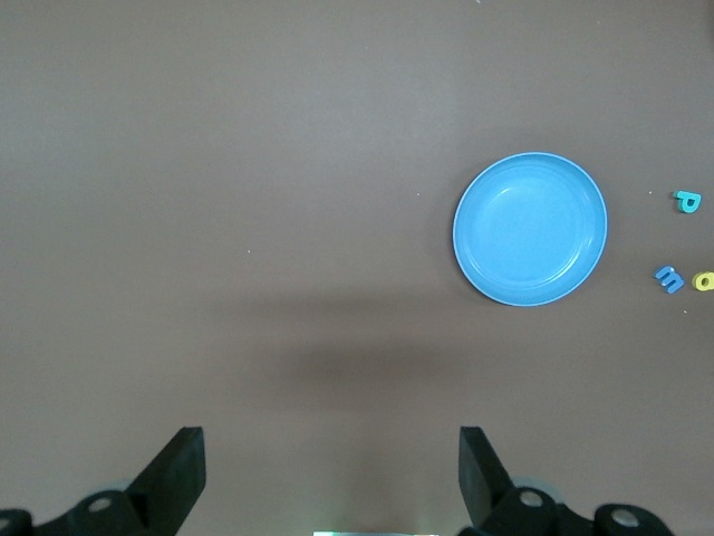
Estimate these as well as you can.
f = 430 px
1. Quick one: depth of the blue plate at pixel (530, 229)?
57 centimetres.
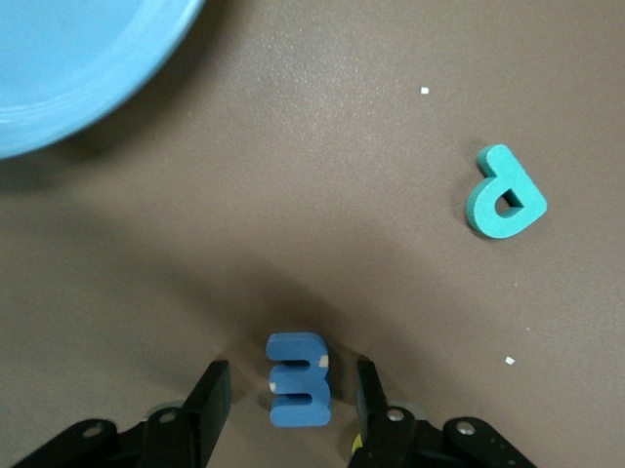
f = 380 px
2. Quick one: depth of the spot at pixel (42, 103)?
13 centimetres.
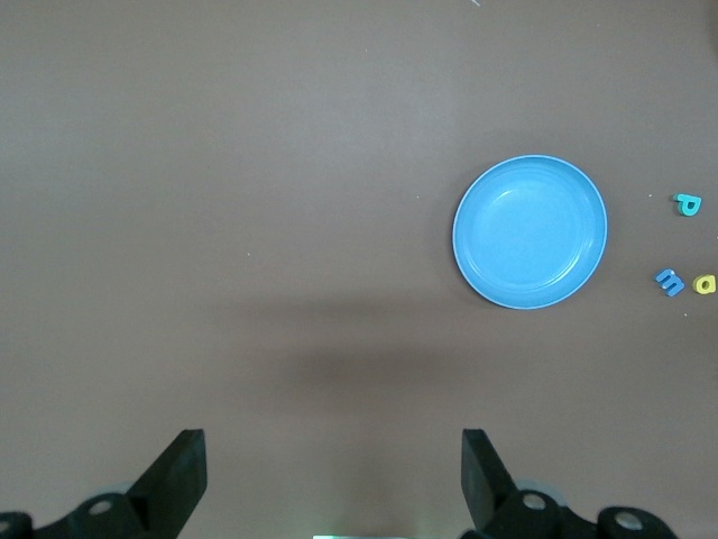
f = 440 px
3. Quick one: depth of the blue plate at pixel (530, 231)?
57 centimetres.
